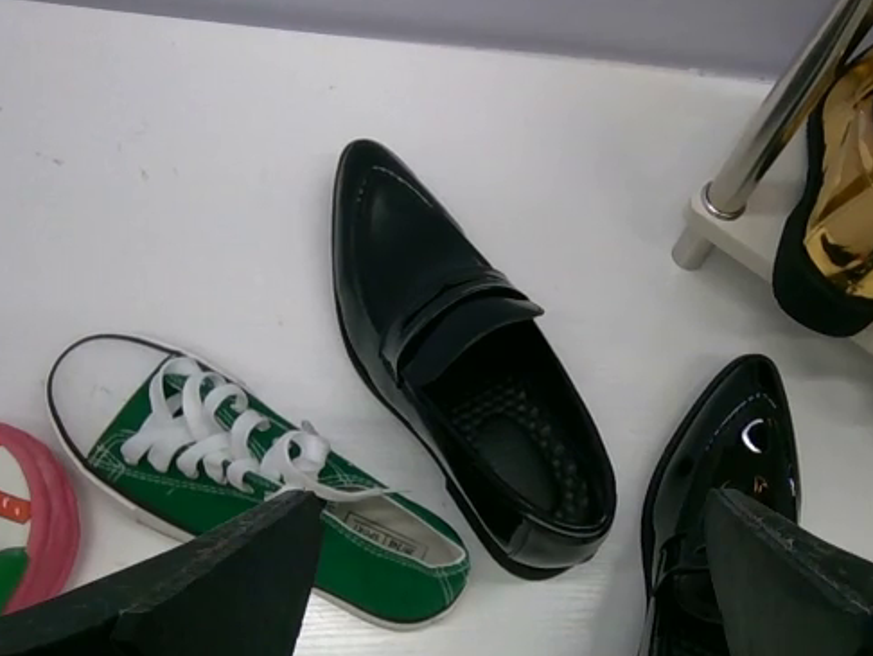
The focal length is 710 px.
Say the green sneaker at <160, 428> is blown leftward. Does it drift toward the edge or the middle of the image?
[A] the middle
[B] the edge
B
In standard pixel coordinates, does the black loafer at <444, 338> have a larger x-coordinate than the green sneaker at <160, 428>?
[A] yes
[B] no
A
